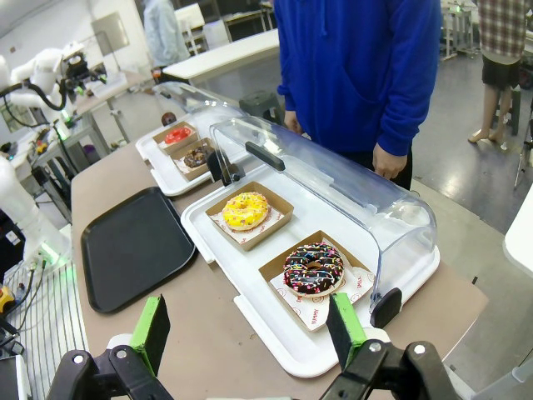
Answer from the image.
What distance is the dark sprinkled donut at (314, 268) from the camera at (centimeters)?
The camera is 44.6 cm from the dark sprinkled donut at (314, 268).
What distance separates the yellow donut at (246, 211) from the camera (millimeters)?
Depth: 583 mm.
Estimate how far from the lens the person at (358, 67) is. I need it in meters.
It's roughly 0.585 m from the lens.
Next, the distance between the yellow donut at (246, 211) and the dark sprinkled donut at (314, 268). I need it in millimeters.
Best guess: 197 mm.
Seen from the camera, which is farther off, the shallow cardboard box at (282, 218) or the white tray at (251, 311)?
The shallow cardboard box, by depth.
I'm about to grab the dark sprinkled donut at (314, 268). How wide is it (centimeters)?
Something like 9.3 cm.
